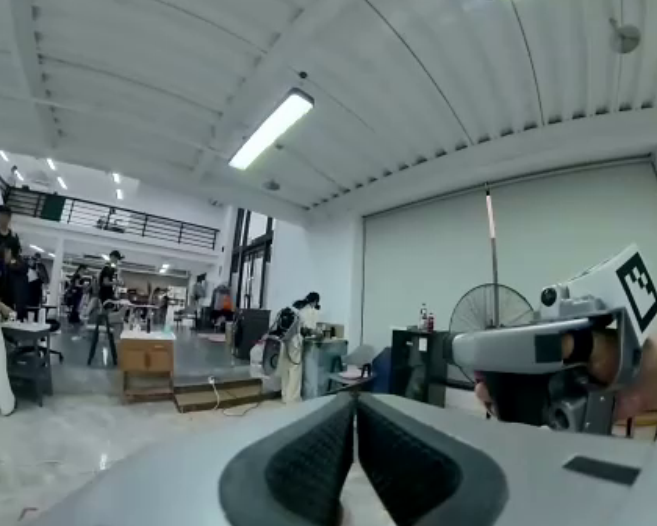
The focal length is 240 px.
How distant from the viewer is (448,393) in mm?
1877

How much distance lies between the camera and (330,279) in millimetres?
3393

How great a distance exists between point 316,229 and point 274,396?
8.290 feet

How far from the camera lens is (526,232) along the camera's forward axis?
1764mm

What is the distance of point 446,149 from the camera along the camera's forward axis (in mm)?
2163

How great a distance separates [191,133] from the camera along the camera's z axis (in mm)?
2202

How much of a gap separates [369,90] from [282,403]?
10.657 feet

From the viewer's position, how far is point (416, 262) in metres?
2.619

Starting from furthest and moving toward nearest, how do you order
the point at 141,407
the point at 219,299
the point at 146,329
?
the point at 219,299
the point at 146,329
the point at 141,407

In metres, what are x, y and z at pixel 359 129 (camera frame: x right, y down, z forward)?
(0.271, -1.266, 2.093)

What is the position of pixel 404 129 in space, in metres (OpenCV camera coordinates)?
(0.681, -1.252, 2.003)

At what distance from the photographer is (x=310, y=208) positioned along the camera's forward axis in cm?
393.8

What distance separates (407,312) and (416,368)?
982mm

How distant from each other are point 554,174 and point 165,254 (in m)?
7.843

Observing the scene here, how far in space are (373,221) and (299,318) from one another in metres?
1.622

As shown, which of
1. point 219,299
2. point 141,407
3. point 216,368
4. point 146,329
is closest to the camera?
point 141,407

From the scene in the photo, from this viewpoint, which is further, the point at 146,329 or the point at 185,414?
the point at 146,329

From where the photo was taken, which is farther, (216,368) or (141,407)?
(216,368)

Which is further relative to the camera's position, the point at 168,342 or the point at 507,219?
the point at 168,342

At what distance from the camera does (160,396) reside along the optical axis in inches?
84.76

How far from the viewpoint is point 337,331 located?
3.079 metres

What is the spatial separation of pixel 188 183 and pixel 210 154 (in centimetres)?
79.1

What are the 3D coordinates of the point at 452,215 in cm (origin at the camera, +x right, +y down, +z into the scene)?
(133.3, -53.5, 236.4)
